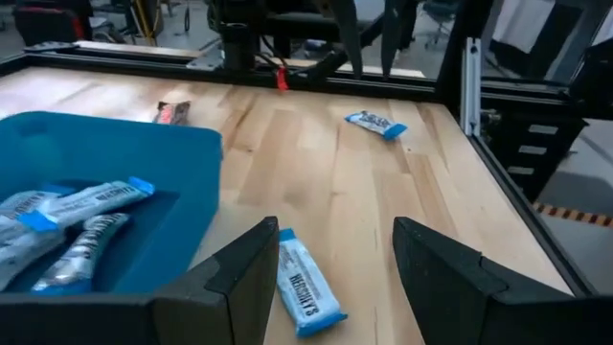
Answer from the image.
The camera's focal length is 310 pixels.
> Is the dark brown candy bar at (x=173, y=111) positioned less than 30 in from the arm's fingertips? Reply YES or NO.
YES
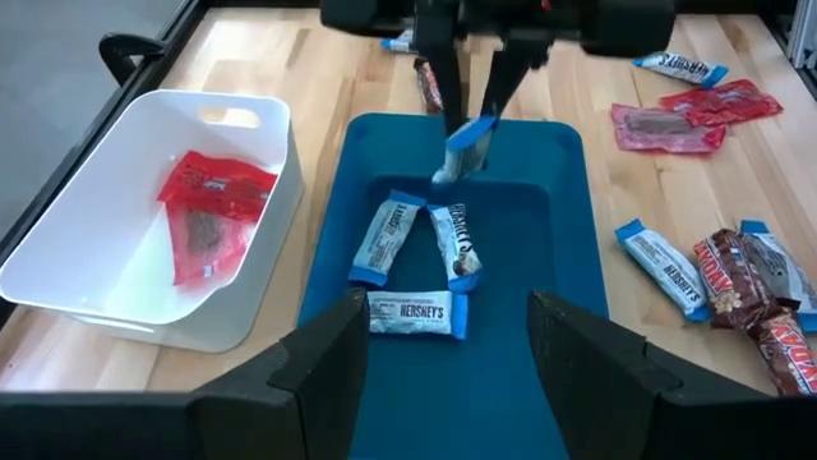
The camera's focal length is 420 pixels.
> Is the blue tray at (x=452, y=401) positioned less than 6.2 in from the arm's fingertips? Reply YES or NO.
NO
